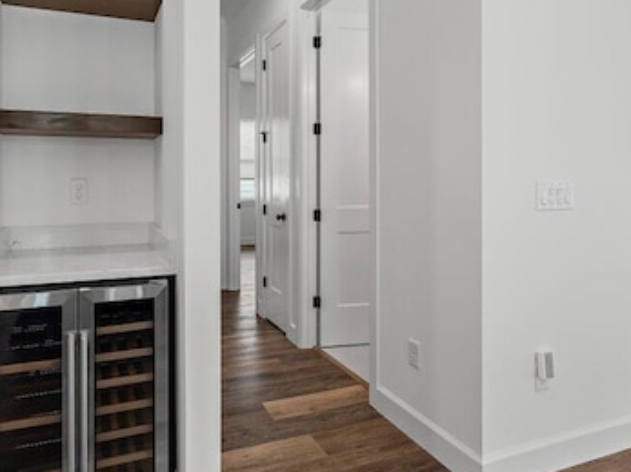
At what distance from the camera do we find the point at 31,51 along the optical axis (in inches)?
77.2

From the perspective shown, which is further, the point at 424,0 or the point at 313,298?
the point at 313,298

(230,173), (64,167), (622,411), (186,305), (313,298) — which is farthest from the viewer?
(230,173)

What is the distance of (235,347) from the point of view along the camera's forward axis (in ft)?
12.0

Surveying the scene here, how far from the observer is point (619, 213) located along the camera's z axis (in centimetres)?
238

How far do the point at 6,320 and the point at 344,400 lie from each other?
1936mm

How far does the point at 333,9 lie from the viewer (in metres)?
3.50

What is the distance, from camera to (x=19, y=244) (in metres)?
1.96

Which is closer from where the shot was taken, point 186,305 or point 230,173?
point 186,305

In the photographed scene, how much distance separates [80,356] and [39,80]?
4.22ft

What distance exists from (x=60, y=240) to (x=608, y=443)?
2653 mm

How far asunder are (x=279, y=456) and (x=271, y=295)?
2.12 metres

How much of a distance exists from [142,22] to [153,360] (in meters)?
1.58

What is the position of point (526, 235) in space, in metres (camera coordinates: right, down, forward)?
(0.85, -0.01, 2.12)

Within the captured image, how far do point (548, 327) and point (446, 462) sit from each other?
729mm

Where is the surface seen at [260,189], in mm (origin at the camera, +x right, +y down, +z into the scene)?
(-550, -452, 4513)

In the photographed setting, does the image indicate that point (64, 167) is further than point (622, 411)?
No

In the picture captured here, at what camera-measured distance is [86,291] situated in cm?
154

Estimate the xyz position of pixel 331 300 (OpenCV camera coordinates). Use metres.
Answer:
(0.09, 0.48, 3.75)

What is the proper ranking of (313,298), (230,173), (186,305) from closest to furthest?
(186,305) → (313,298) → (230,173)

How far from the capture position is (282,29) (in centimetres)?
377

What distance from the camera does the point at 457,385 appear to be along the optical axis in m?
2.19

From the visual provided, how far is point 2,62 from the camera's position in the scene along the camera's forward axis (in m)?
1.90
